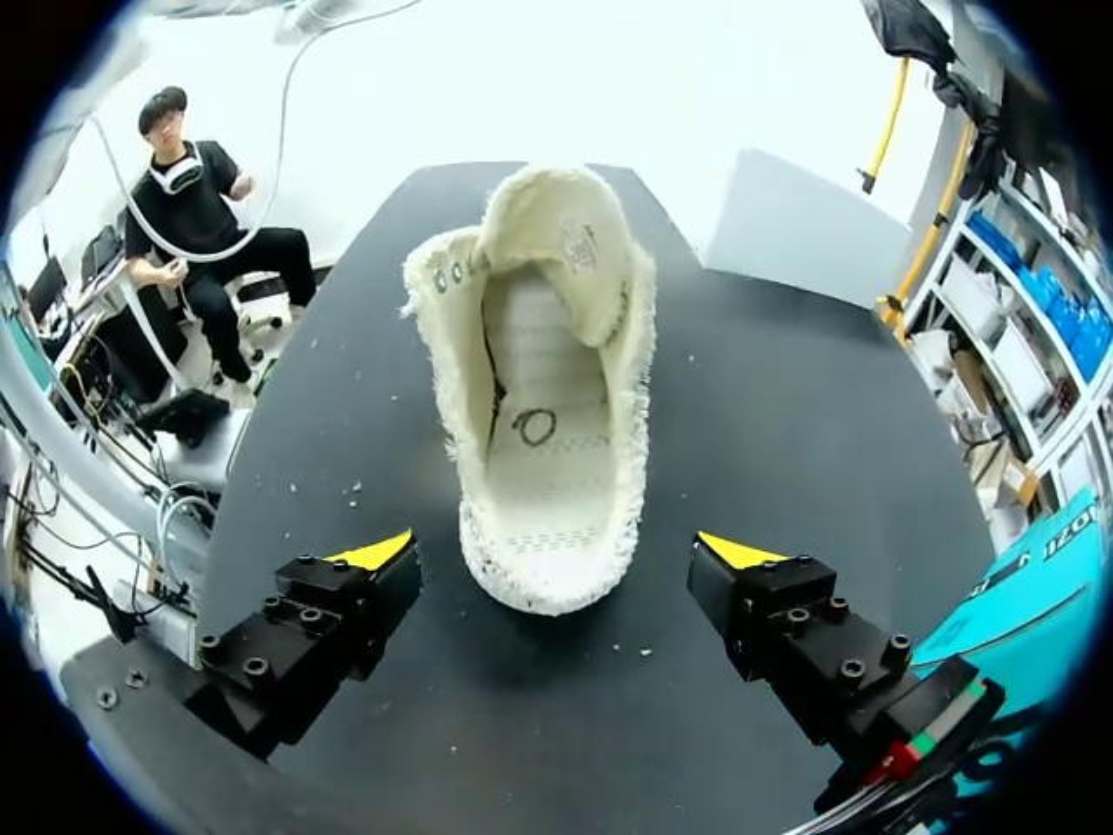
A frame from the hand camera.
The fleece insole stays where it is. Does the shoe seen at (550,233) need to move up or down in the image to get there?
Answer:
down
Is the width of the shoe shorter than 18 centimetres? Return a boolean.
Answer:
true
